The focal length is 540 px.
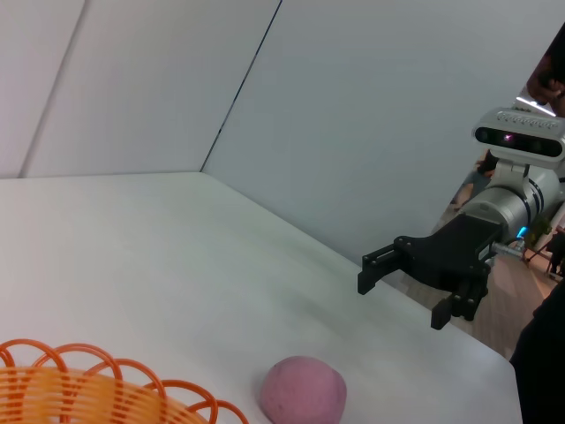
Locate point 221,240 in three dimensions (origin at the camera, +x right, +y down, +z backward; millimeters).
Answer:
(-71, 34, -688)

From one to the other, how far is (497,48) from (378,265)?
46.1cm

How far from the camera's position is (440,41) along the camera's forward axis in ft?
2.612

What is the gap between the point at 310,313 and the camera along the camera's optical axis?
60.8 cm

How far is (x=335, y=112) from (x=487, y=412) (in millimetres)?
485

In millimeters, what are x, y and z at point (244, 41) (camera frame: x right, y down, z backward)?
(-51, -270, -845)

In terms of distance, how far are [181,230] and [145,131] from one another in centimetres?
17.0

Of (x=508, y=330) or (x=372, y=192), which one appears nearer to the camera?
(x=372, y=192)

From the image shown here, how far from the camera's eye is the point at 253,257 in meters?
0.685

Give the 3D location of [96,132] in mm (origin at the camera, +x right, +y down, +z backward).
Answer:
(-216, -98, -650)

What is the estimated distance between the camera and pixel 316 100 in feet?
2.855

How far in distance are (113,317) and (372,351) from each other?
293 millimetres

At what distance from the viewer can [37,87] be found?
53.6 centimetres

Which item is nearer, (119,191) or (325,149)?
(119,191)

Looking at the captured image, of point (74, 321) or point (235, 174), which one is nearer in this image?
point (74, 321)

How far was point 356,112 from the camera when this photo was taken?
0.851 metres

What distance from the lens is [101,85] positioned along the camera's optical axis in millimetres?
612

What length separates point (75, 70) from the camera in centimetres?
56.8

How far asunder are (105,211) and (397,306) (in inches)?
16.58

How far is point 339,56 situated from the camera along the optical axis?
0.849 meters

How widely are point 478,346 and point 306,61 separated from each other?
50.4 cm

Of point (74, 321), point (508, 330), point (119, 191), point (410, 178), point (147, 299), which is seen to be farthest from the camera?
point (508, 330)

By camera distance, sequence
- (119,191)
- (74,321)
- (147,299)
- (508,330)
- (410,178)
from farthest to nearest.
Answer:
(508,330) → (410,178) → (119,191) → (147,299) → (74,321)
